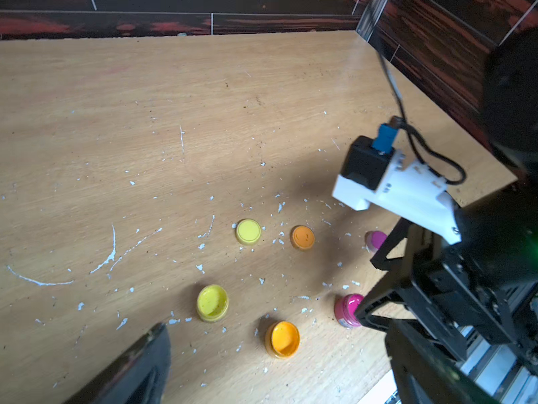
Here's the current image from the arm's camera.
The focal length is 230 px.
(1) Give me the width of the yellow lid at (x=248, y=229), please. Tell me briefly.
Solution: About 3.3 cm, judging by the image.
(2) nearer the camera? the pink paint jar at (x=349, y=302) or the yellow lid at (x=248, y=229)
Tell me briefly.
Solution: The pink paint jar is closest.
